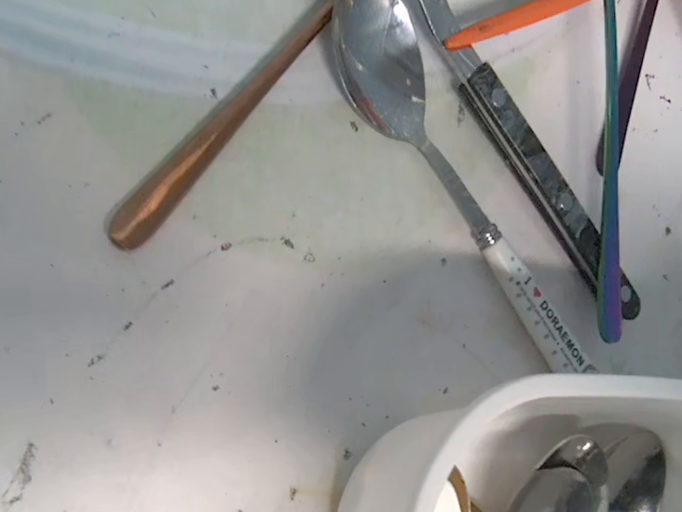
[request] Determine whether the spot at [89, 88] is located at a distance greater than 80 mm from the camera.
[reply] Yes.
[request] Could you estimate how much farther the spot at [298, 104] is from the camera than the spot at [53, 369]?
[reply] About 47 mm.
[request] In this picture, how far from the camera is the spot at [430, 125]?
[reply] About 243 mm.
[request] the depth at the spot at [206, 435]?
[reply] About 187 mm.
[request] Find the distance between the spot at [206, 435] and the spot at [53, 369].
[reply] About 48 mm.
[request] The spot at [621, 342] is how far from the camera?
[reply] About 268 mm.
